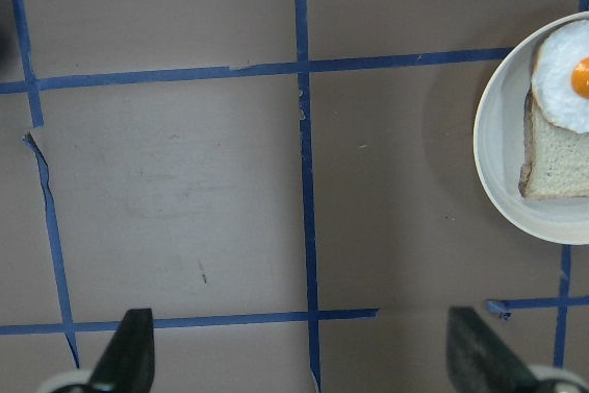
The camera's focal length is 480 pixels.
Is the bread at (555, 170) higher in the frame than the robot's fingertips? Yes.
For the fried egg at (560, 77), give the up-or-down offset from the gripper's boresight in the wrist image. Up by 8.7 cm.
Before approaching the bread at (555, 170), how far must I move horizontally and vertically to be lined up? Right by 24.2 cm, up by 0.8 cm.
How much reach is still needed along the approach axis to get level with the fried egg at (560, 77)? 24.5 cm.
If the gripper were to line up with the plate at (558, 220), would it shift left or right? Right.
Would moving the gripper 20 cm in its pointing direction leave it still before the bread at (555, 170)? Yes.
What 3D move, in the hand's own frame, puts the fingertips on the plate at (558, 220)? Right by 25.7 cm, down by 4.0 cm, forward by 27.6 cm.
